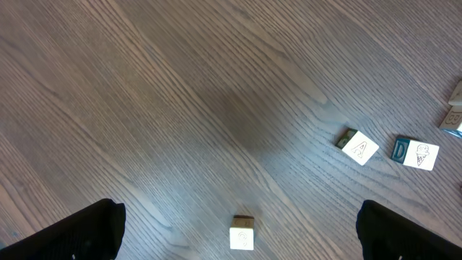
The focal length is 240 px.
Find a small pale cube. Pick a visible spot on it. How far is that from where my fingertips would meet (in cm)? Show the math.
Where the fingertips would meet: at (229, 214), depth ≈ 9.5 cm
Small pale cube: at (241, 230), depth ≈ 30.3 cm
Ahead = object depth − fingertip depth = 30.3 − 9.5 = 20.8 cm
Right of the fingertips ≈ 1.4 cm
Down from the fingertips ≈ 9.4 cm
Total distance = √(ahead² + right² + down²) = √(20.8² + 1.4² + 9.4²) = 22.9 cm
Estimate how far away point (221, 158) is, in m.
0.329
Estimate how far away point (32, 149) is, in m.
0.375
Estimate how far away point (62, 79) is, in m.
0.356
